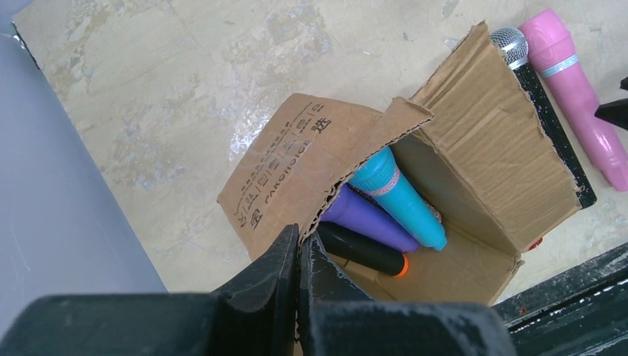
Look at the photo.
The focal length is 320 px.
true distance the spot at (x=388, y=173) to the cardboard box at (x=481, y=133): 7 cm
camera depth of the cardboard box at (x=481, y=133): 22 cm
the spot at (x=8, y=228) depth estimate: 36 cm
